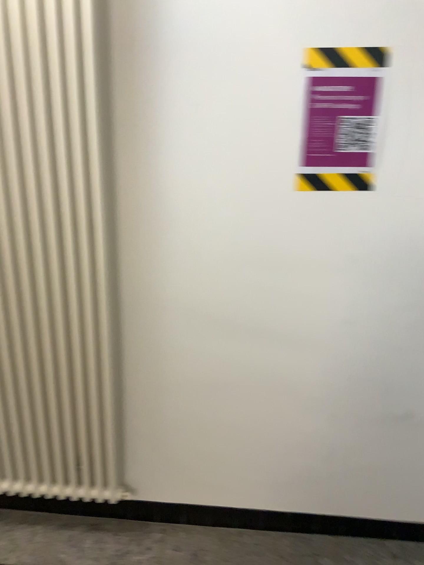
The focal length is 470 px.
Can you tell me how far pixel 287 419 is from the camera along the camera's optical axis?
5.40 feet

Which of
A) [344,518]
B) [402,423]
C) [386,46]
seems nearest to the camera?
[386,46]

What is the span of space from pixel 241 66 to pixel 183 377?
38.9 inches

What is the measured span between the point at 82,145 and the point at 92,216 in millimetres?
205

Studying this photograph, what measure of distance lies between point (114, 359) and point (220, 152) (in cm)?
77

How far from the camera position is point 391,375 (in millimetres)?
1572

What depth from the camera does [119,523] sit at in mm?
1766

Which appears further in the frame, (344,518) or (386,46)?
(344,518)

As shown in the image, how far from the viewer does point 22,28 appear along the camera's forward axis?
119cm

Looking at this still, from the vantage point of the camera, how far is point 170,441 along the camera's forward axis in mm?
1698

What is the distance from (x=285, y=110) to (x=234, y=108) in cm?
14

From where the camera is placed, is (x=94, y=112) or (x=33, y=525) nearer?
(x=94, y=112)

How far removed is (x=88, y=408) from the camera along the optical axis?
158 cm

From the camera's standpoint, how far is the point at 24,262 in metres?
1.40

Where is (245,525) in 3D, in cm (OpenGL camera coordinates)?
(13, -93, -176)

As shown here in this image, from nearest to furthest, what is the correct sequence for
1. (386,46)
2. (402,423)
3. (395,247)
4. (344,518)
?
(386,46) < (395,247) < (402,423) < (344,518)

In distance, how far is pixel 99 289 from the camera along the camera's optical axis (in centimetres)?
146

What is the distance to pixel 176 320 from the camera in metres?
1.54

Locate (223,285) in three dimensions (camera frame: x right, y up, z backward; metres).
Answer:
(0.04, -0.03, -1.49)

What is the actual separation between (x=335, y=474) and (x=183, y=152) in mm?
1251

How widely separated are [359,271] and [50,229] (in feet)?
3.09

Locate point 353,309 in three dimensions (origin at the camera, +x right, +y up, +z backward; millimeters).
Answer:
(451, -104, -1497)
